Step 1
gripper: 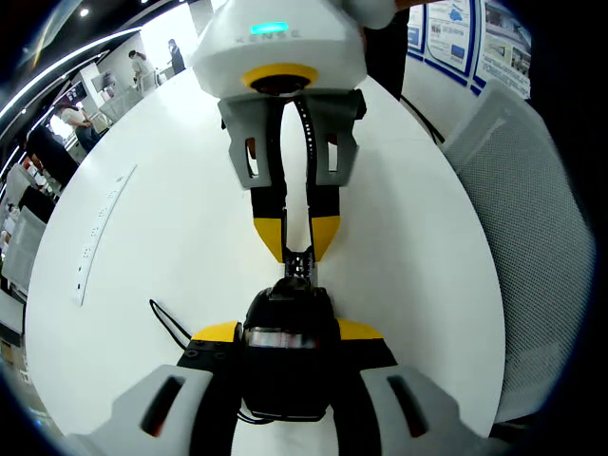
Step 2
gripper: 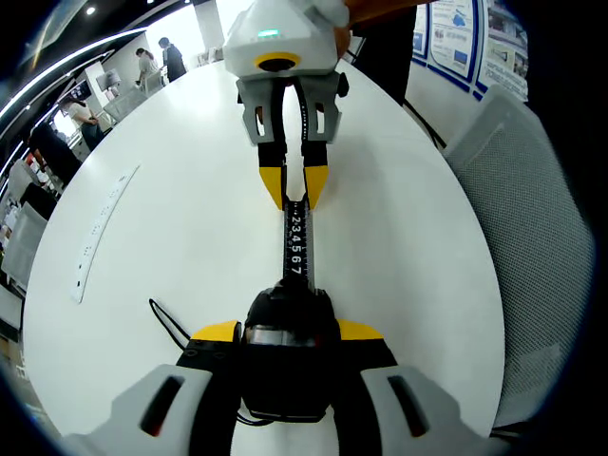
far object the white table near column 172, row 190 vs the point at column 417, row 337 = the white table near column 172, row 190
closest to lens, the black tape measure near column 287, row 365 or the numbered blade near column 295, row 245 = the black tape measure
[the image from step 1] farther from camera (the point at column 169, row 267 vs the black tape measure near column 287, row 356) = the point at column 169, row 267
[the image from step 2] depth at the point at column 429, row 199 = 21.3 centimeters
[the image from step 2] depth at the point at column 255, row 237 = 19.8 centimeters
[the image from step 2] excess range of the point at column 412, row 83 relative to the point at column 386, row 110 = 96.1 centimeters
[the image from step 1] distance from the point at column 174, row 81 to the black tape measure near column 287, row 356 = 139.9 centimeters
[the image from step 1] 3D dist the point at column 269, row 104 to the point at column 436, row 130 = 182.6 centimeters
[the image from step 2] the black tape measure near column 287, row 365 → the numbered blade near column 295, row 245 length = 11.7 centimeters
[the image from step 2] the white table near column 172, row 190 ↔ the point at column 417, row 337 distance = 34.5 centimeters
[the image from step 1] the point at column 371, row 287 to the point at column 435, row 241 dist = 9.3 centimeters
